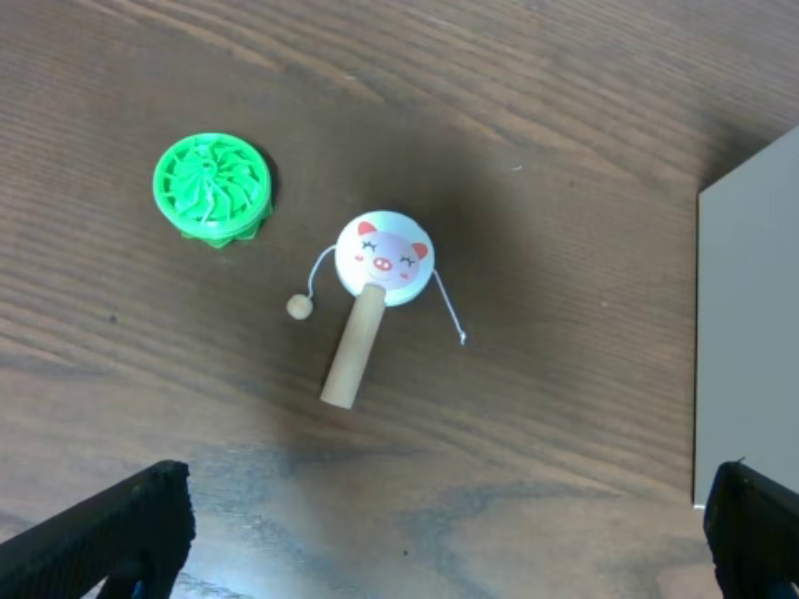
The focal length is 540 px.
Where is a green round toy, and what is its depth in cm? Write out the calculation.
Position in the image: (210, 175)
Edge pixels: (153, 190), (270, 190)
Size in pixels = 270 - 153 = 117 px
True size ≈ 5.1 cm
Distance = focal length × true size / size in pixels = 540 × 5.1 / 117 = 23.5 cm
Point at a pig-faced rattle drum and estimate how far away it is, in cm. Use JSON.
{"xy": [383, 248], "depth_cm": 27.2}
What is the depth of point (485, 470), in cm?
26.4
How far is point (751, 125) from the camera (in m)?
0.361
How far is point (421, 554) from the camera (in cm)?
24.8
